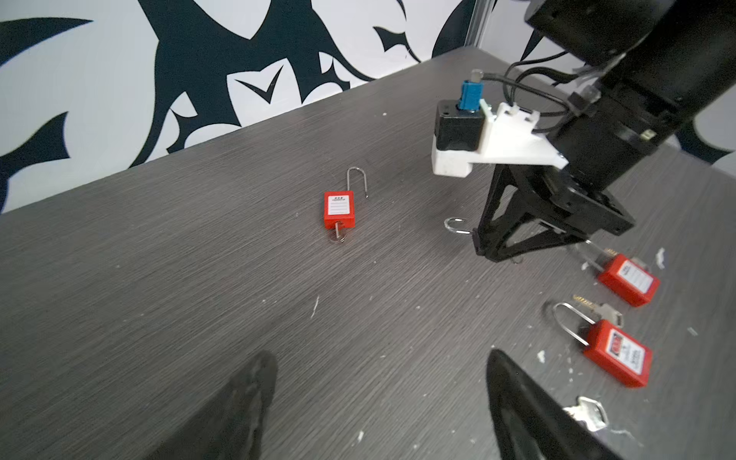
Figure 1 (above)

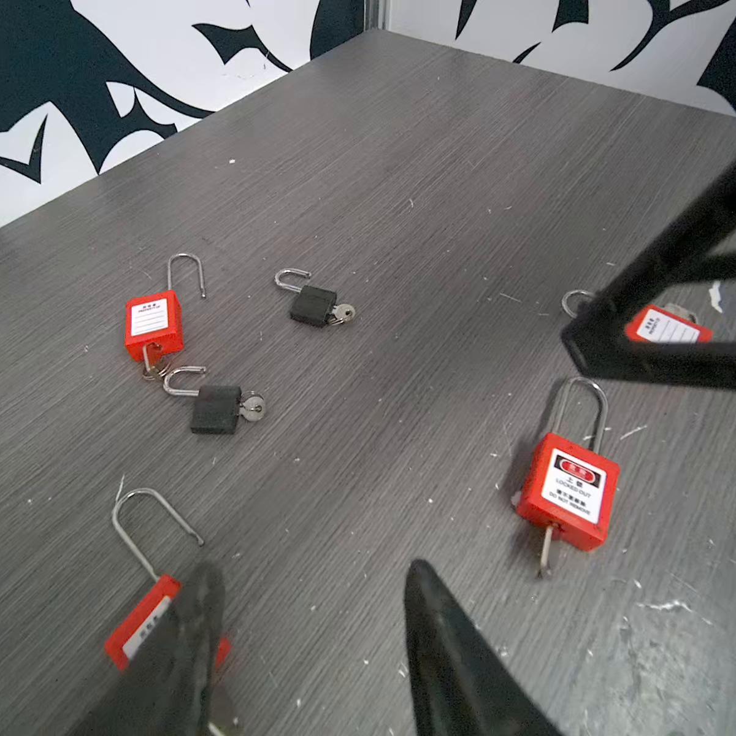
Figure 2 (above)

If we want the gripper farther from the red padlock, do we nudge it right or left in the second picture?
right
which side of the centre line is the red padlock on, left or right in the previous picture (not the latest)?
right
